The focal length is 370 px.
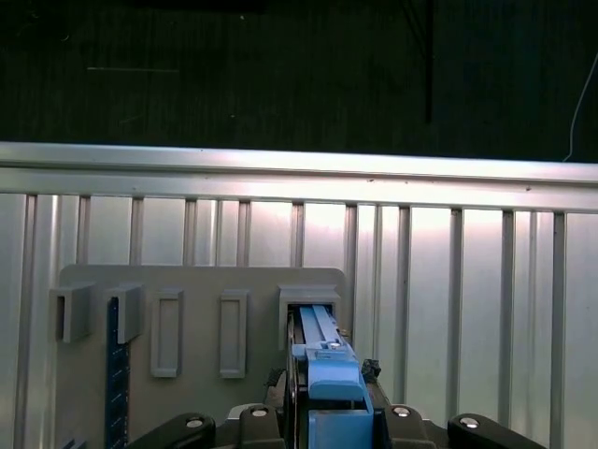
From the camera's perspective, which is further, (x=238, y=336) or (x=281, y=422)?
(x=238, y=336)

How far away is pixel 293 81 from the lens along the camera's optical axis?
109.5 cm

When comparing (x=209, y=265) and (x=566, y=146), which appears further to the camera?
(x=566, y=146)

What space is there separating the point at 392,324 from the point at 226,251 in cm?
13.5

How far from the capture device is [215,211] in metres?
0.275

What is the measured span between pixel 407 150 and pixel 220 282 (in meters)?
0.959

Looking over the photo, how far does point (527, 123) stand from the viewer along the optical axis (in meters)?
1.111

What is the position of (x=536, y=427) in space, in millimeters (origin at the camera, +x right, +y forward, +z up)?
(180, 275, -148)

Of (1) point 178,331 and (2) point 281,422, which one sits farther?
(1) point 178,331

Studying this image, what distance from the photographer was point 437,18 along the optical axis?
1111 millimetres

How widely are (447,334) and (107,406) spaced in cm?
24.0

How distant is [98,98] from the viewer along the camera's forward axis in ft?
3.550

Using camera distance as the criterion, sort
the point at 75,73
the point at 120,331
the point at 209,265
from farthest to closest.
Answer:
the point at 75,73 → the point at 209,265 → the point at 120,331

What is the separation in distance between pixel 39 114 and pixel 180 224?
3.625ft

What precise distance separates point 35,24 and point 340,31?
0.904 m

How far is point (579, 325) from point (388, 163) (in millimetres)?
190

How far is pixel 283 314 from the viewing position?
23.0 cm

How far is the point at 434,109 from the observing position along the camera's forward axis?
110.3 centimetres

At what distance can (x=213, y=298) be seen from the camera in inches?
10.36

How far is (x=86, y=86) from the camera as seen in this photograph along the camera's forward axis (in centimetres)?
108.2

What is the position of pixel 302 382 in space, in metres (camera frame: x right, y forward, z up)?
(0.002, 0.125, -0.051)

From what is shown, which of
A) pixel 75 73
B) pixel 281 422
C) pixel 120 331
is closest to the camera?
pixel 281 422

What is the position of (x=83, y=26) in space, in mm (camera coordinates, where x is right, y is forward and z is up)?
(-634, 1083, 600)
